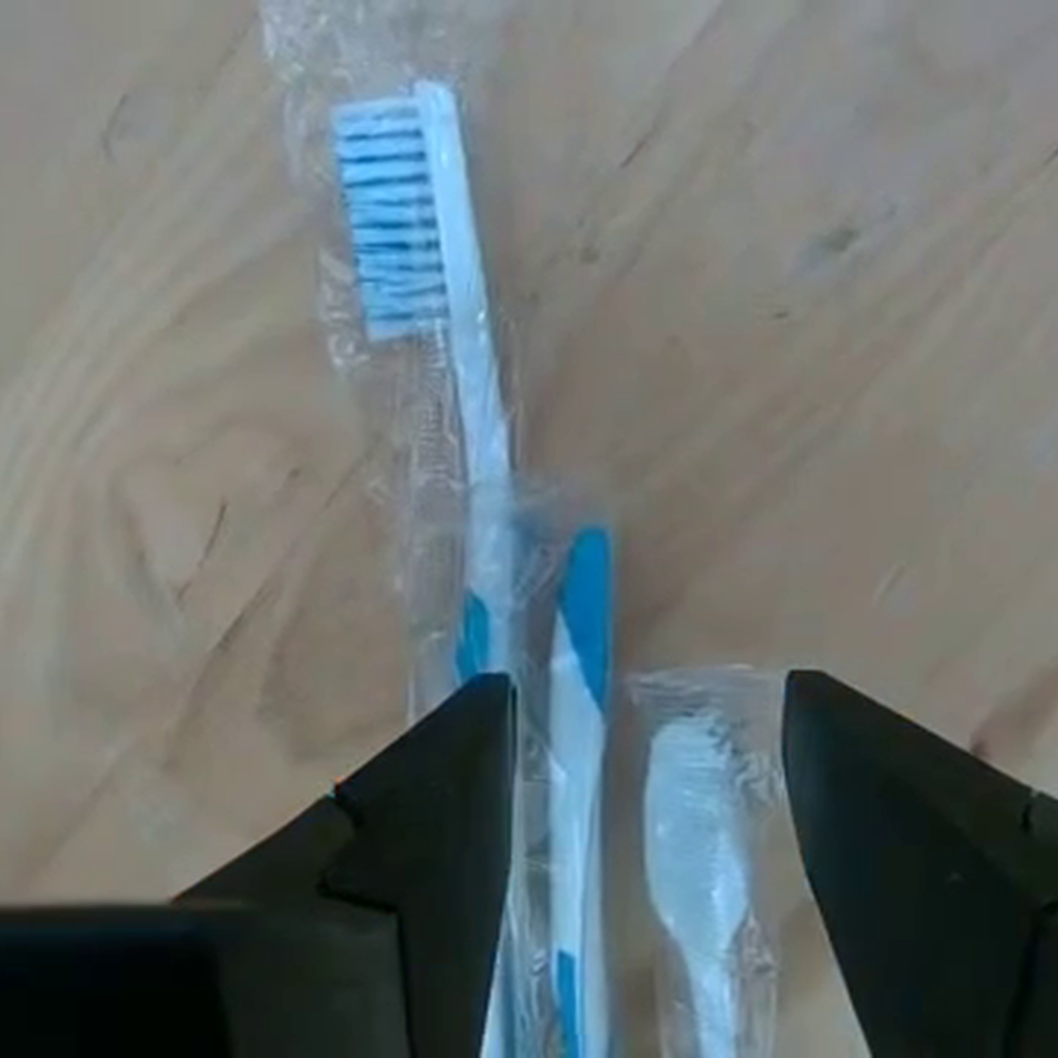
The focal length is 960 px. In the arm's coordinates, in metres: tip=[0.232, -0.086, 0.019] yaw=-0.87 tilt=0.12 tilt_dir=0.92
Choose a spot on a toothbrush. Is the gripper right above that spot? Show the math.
Toothbrush: pixel (695, 794)
Going straight down, the gripper lands at: (630, 623)
Error right in the image: about 0.009 m
Error up in the image: about -0.026 m
Image right, in the arm's axes = (cos(yaw), sin(yaw)) = (cos(-0.87), sin(-0.87)) = (0.645, -0.764)
Image up, in the arm's axes = (-sin(yaw), cos(yaw)) = (0.764, 0.645)
Move = error right * image right + error up * image up = 0.009 * (0.645, -0.764) + (-0.026) * (0.764, 0.645) = (-0.014, -0.024) m
Target = tip + move = (0.232, -0.086) + (-0.014, -0.024) = (0.218, -0.110) m
Distance to move = sqrt((-0.014)^2 + (-0.024)^2) = 0.028 m
Lined up (within 0.02 m)? 0.028 >= 0.02, so no
